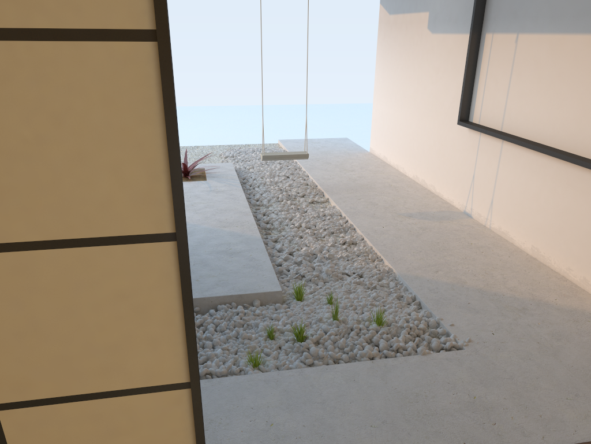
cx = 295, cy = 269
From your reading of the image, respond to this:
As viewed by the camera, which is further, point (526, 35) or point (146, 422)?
point (526, 35)

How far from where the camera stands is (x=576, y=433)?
81.5 inches

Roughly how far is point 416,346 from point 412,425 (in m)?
0.69

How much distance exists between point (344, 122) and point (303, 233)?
10.1m

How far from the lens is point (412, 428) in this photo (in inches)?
82.3

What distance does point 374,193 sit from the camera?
16.9 feet

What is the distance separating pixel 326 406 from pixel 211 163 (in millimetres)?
4848

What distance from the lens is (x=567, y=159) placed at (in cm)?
315

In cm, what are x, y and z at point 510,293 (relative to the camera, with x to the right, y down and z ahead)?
(134, 15, 318)

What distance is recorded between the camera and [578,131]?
3.16 metres

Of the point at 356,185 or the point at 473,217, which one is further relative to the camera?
the point at 356,185

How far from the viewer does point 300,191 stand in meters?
5.26

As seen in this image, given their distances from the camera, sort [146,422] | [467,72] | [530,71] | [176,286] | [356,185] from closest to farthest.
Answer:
[176,286] < [146,422] < [530,71] < [467,72] < [356,185]

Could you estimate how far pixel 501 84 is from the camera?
3.90m

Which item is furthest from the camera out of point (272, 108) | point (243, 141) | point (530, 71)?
point (272, 108)

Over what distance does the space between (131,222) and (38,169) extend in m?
0.13

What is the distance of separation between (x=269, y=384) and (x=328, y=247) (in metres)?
1.71

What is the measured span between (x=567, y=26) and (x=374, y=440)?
284 centimetres

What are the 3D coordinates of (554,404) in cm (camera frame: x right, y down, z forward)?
(113, 59, 223)

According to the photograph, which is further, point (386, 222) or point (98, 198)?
point (386, 222)

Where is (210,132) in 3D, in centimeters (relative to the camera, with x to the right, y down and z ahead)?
(-202, -327, 1208)

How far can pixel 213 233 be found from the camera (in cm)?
392

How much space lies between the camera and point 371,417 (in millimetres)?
2146
